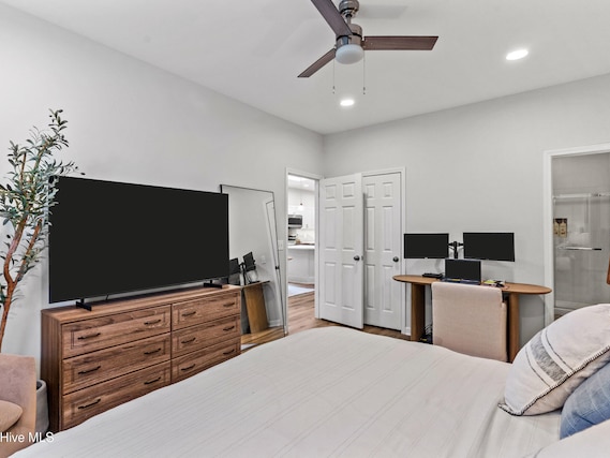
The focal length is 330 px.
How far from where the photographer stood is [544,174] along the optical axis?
3.44 meters

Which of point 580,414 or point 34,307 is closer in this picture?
point 580,414

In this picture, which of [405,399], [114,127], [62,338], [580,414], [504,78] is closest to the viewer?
[580,414]

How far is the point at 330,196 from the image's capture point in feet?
16.0

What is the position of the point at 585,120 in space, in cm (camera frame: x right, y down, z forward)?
(274, -106, 323)

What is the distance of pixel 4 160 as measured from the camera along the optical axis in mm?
2121

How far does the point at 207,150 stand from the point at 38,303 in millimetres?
1942

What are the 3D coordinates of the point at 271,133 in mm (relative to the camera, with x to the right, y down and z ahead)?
(-428, -1224, 4181)

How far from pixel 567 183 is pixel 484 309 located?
13.4ft

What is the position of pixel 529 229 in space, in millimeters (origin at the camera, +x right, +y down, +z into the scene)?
(2387, 0, 3517)

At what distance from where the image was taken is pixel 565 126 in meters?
3.33

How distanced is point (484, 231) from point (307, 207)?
5.91 metres

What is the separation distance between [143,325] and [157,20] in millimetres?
2202

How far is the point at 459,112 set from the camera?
395 centimetres

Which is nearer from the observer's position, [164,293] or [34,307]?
[34,307]

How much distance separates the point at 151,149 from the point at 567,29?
342 cm

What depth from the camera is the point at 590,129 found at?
10.5ft

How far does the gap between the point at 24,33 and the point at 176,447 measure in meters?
2.80

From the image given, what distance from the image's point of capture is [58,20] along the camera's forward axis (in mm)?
2311

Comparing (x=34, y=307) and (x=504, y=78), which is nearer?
(x=34, y=307)

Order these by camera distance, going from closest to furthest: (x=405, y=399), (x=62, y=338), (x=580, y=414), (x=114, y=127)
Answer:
(x=580, y=414) < (x=405, y=399) < (x=62, y=338) < (x=114, y=127)

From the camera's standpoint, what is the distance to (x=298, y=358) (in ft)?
5.67

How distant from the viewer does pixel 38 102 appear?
2274mm
